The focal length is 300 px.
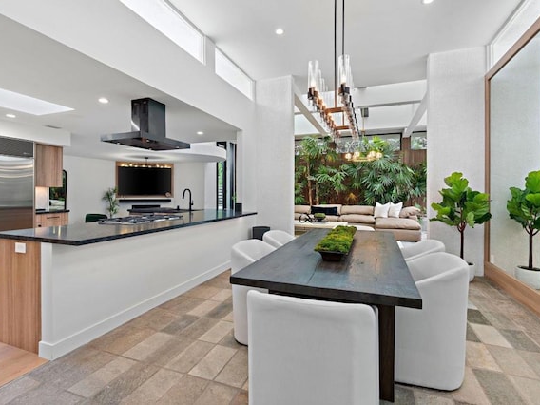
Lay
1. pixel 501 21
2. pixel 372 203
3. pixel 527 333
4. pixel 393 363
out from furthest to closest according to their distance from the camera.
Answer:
pixel 372 203 → pixel 501 21 → pixel 527 333 → pixel 393 363

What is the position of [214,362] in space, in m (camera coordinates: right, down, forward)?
(-0.39, 1.13, 2.08)

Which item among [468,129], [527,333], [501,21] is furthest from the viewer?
[468,129]

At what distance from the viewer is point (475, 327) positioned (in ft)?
8.85

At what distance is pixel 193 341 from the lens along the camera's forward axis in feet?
7.77

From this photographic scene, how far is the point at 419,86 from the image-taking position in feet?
20.6

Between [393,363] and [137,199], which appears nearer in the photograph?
[393,363]

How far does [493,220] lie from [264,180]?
3.48 metres

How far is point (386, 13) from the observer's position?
138 inches

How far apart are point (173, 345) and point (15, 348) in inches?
48.0

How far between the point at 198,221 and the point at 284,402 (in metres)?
2.57

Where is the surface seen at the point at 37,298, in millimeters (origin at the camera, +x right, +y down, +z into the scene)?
(-1719, 706, 2144)

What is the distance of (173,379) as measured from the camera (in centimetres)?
188

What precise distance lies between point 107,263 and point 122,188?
7377 mm

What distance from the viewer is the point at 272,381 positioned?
134 cm

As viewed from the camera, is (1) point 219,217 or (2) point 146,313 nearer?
(2) point 146,313

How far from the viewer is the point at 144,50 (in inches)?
110

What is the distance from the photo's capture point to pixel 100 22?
2335 millimetres

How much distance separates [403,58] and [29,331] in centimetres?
558

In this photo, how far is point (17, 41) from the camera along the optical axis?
2.03 meters

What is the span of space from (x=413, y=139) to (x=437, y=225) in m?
6.14

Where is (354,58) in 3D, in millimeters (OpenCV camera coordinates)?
(1297, -2230, 4626)

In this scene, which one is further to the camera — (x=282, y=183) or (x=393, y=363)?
(x=282, y=183)
